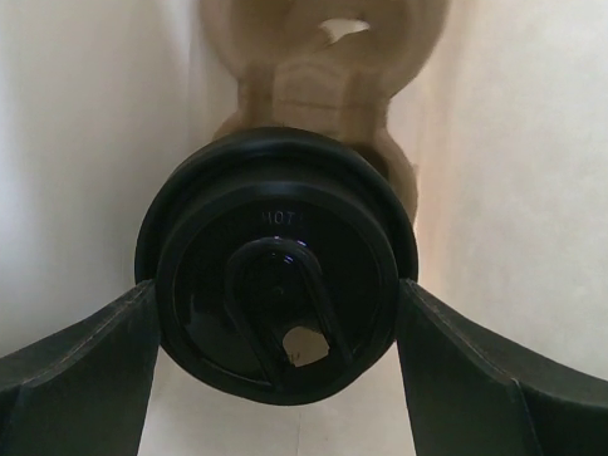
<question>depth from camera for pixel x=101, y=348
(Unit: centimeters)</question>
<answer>9.5 centimeters</answer>
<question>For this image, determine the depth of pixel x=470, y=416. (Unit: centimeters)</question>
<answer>8.9 centimeters</answer>
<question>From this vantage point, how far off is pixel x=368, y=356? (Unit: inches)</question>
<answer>5.8 inches</answer>
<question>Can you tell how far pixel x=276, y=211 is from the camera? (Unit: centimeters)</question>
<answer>13.5 centimeters</answer>
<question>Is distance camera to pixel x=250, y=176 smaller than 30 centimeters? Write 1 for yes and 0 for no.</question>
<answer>1</answer>
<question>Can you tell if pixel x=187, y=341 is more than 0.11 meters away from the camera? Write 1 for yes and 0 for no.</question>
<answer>1</answer>
